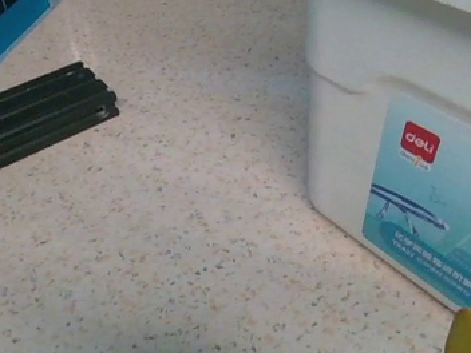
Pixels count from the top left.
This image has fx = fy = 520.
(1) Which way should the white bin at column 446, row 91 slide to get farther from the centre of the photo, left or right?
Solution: Right.
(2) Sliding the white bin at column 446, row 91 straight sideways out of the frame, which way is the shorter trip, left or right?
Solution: Right.
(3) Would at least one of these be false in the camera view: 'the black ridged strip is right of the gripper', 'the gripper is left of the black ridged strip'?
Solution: Yes.
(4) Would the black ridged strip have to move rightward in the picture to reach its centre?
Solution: Yes.
